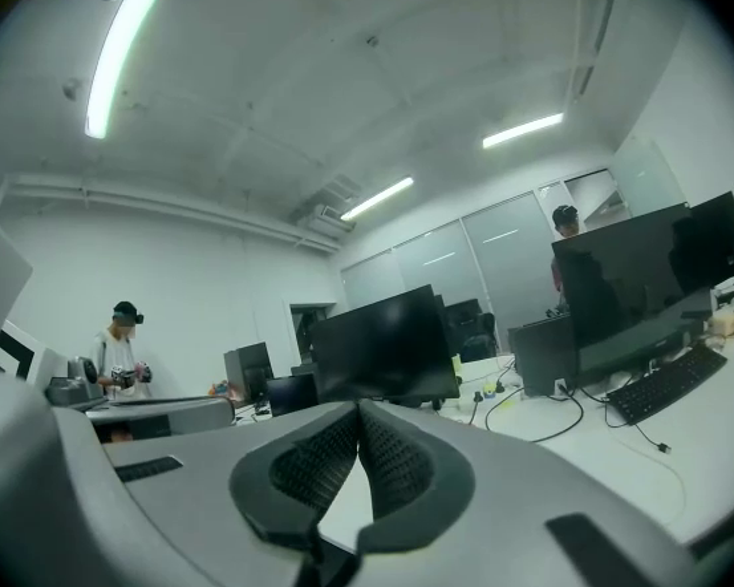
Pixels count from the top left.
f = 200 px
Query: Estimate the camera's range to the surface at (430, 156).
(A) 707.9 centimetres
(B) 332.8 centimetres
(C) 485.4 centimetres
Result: (B)
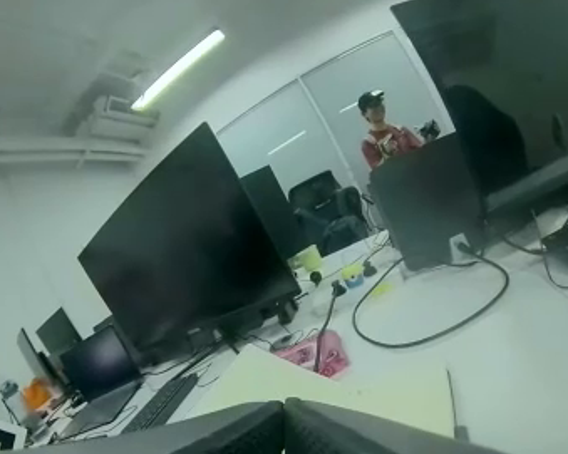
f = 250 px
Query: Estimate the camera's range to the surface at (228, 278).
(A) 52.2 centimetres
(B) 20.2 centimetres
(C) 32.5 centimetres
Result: (A)
